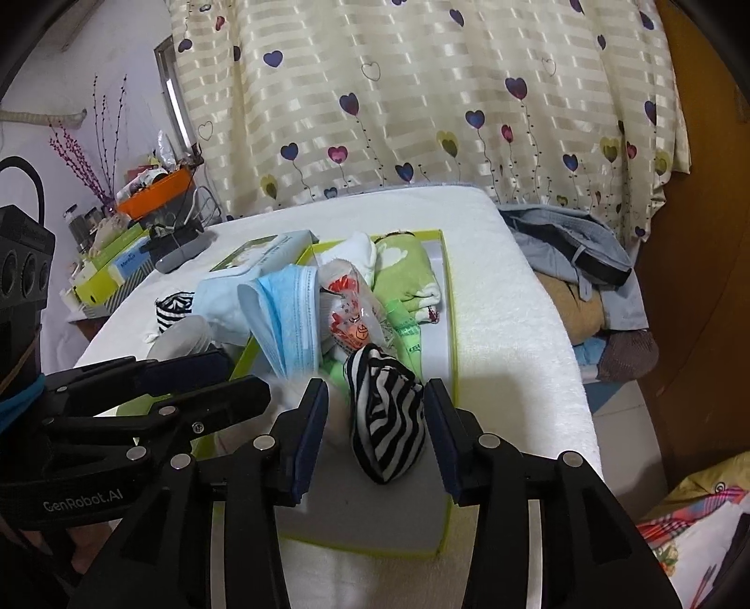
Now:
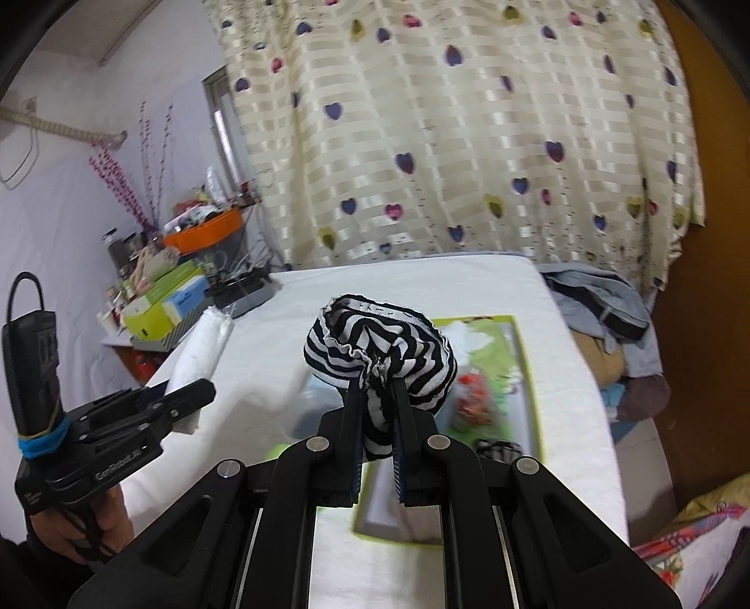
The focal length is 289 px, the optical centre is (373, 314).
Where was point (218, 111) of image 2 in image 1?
[170, 78]
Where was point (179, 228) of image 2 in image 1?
[130, 194]
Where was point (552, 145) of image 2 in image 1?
[513, 82]
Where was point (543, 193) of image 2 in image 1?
[503, 129]
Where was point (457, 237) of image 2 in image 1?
[407, 176]
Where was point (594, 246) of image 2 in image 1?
[566, 189]
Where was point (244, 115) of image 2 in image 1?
[186, 73]
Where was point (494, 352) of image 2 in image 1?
[406, 267]
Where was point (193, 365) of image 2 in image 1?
moved
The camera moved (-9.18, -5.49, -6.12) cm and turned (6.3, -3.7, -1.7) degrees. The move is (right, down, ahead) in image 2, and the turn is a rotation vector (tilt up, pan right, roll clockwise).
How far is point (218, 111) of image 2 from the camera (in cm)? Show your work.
In image 1: (170, 78)
Lens distortion: too large to triangulate
Depth ≈ 72.6 cm
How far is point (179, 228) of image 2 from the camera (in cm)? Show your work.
In image 1: (130, 194)
Lens distortion: too large to triangulate
Depth ≈ 78.3 cm
